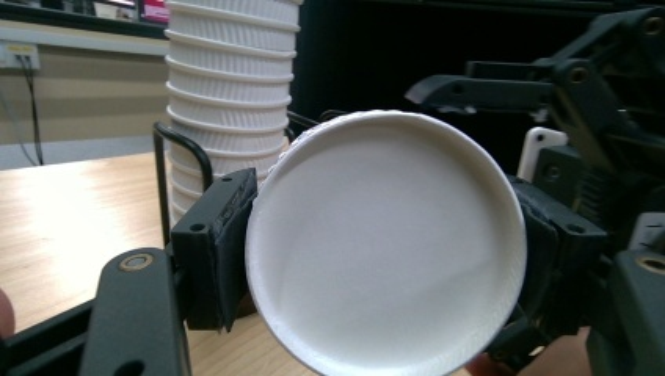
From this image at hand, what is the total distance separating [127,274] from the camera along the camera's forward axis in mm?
64

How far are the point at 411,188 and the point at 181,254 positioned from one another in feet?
0.174

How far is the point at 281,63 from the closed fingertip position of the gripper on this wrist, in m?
0.131

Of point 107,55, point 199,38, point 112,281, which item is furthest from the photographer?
point 107,55

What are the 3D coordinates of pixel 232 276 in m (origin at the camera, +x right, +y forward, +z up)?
(-0.024, 0.081, -0.021)

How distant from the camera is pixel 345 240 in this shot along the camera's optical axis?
0.266 feet

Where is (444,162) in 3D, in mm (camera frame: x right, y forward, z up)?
(26, 80, 6)

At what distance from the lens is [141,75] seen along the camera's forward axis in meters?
1.422

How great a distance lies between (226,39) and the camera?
181mm

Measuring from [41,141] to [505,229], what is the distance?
1.625 m

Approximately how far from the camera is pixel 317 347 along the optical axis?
0.261 feet

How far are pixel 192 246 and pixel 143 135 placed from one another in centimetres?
167.8

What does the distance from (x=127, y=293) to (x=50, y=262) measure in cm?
28.4

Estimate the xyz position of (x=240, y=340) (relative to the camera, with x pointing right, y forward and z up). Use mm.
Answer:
(-63, 231, -104)

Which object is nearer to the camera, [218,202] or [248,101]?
[218,202]

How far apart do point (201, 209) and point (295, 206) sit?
0.022 m

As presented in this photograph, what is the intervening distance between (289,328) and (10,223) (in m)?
0.358

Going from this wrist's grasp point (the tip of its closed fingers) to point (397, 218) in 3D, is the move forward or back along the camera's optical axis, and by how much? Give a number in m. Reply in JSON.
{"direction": "back", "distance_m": 0.033}

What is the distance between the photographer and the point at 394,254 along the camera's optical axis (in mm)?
81

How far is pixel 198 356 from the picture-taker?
0.214 m

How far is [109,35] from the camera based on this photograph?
1280 millimetres

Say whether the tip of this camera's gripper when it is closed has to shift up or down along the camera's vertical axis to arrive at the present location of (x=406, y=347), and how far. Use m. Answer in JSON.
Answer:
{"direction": "down", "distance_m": 0.030}

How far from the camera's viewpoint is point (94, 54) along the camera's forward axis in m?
1.273

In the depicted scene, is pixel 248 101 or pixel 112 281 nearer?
pixel 112 281

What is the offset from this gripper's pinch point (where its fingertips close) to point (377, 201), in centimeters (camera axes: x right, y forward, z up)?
(0.1, -3.3, 0.4)

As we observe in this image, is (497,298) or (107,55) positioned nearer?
(497,298)

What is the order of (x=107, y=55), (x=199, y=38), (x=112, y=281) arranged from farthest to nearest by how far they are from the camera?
(x=107, y=55) → (x=199, y=38) → (x=112, y=281)
